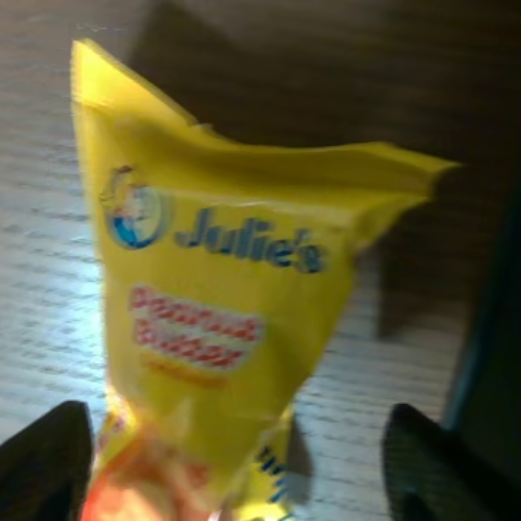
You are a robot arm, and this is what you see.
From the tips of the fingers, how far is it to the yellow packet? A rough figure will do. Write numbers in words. five centimetres
